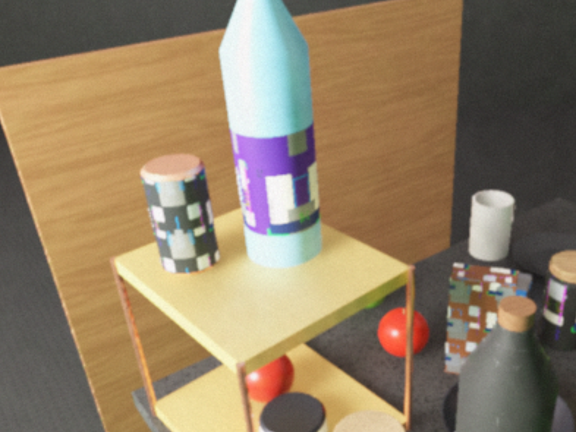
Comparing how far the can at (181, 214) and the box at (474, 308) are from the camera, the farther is the box.
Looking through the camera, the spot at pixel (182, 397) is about 86.9 cm away.
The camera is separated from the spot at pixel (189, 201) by 66.7 cm.
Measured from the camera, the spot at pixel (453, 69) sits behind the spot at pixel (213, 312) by 86.4 cm.
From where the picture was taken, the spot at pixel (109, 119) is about 111.2 cm away.
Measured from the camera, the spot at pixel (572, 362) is 87.5 cm away.
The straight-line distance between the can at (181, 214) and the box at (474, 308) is 41.1 cm.
